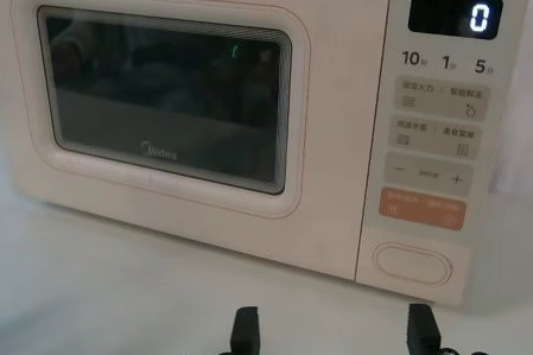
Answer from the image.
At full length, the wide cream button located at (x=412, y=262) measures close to 0.056 m.
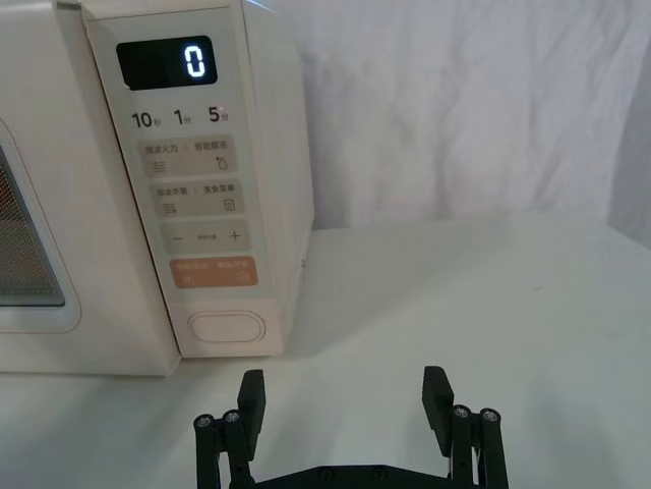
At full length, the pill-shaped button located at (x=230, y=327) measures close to 0.054 m.
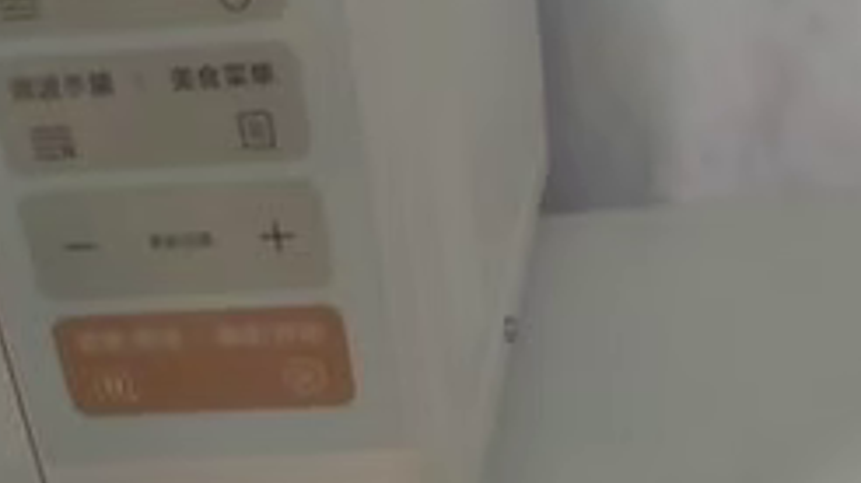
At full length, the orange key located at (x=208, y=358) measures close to 0.057 m.
